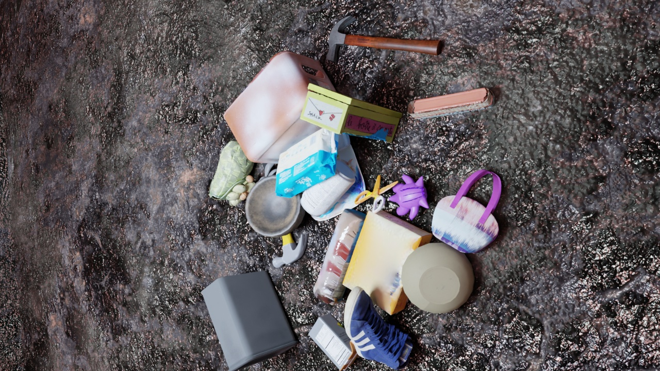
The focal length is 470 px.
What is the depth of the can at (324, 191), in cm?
115.2
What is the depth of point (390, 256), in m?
1.04
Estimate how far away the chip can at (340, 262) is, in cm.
115.0
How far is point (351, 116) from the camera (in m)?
1.01
